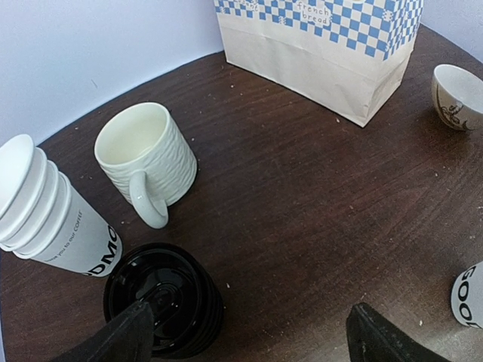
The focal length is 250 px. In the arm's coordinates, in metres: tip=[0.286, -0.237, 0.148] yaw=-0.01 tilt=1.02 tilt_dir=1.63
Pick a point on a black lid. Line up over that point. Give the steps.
Black lid: pixel (160, 274)
Where the gripper would land: (267, 329)
Error right in the image ~ -0.082 m
Error up in the image ~ 0.039 m
Image right, in the arm's axes = (cos(yaw), sin(yaw)) = (cos(-0.01), sin(-0.01)) = (1.000, -0.010)
Image up, in the arm's axes = (-sin(yaw), cos(yaw)) = (0.010, 1.000)
Move = error right * image right + error up * image up = -0.082 * (1.000, -0.010) + 0.039 * (0.010, 1.000) = (-0.082, 0.040) m
New position = tip + move = (0.286, -0.237) + (-0.082, 0.040) = (0.204, -0.197) m
Length of the move = sqrt((-0.082)**2 + 0.040**2) = 0.091 m
Lined up to begin with (within 0.02 m)? 0.091 >= 0.02, so no
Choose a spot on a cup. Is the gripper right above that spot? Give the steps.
Cup: pixel (155, 173)
Where the gripper would land: (267, 329)
Error right in the image ~ -0.102 m
Error up in the image ~ 0.137 m
Image right, in the arm's axes = (cos(yaw), sin(yaw)) = (cos(-0.01), sin(-0.01)) = (1.000, -0.010)
Image up, in the arm's axes = (-sin(yaw), cos(yaw)) = (0.010, 1.000)
Move = error right * image right + error up * image up = -0.102 * (1.000, -0.010) + 0.137 * (0.010, 1.000) = (-0.101, 0.138) m
New position = tip + move = (0.286, -0.237) + (-0.101, 0.138) = (0.185, -0.099) m
Length of the move = sqrt((-0.101)**2 + 0.138**2) = 0.171 m
Lined up (within 0.02 m)? 0.171 >= 0.02, so no
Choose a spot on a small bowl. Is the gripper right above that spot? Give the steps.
Small bowl: pixel (456, 90)
Where the gripper would land: (267, 329)
Error right in the image ~ 0.327 m
Error up in the image ~ 0.289 m
Image right, in the arm's axes = (cos(yaw), sin(yaw)) = (cos(-0.01), sin(-0.01)) = (1.000, -0.010)
Image up, in the arm's axes = (-sin(yaw), cos(yaw)) = (0.010, 1.000)
Move = error right * image right + error up * image up = 0.327 * (1.000, -0.010) + 0.289 * (0.010, 1.000) = (0.330, 0.286) m
New position = tip + move = (0.286, -0.237) + (0.330, 0.286) = (0.616, 0.049) m
Length of the move = sqrt(0.330**2 + 0.286**2) = 0.437 m
Lined up (within 0.02 m)? 0.437 >= 0.02, so no
